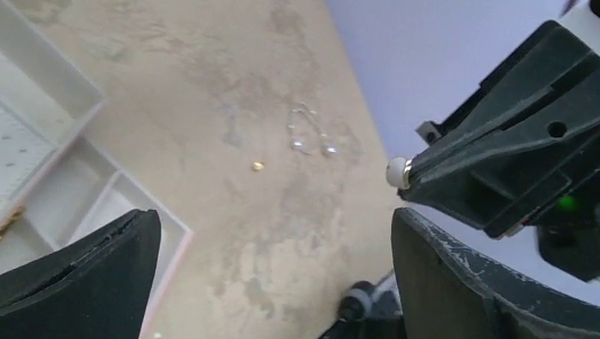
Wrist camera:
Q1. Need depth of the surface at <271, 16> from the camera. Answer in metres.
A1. 0.698 metres

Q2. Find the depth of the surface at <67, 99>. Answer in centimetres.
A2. 35.1 centimetres

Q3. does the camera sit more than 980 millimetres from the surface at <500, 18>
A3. nope

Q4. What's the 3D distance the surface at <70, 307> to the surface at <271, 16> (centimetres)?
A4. 65.6 centimetres

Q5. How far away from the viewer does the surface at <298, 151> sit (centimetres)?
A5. 64.6 centimetres

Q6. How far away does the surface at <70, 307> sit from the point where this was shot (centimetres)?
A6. 9.1 centimetres

